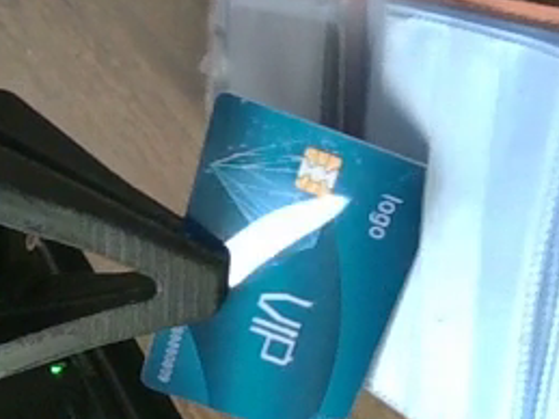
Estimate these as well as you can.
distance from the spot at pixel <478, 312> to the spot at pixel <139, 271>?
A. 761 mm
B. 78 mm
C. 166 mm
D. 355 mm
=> B
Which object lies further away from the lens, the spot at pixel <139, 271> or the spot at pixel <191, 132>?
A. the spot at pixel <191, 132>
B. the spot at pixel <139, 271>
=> A
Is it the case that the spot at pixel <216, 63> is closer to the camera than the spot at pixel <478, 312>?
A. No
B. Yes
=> A
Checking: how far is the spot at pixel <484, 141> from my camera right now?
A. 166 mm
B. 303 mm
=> A
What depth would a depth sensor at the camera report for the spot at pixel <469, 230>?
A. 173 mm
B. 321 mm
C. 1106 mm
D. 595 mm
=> A
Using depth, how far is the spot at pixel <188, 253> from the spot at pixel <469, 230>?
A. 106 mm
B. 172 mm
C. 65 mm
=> C
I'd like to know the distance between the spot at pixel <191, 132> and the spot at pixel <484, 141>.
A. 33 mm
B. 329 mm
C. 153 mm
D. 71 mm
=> C
